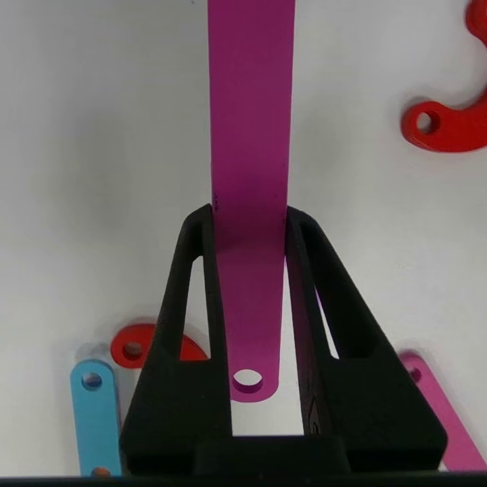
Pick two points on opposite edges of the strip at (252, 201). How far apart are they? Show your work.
Real span: about 2.1 cm
Endpoints: (212, 201), (287, 201)
Span in pixels = 287 - 212 = 75 px
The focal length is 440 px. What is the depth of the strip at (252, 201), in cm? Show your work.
Depth = focal length * real span / span in pixels = 440 * 2.1 / 75 = 12.3 cm
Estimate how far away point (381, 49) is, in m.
0.185
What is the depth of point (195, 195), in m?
0.196
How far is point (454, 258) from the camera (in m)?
0.203
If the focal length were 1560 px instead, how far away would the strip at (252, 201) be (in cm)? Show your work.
Depth = focal length * real span / span in pixels = 1560 * 2.1 / 75 = 43.7 cm
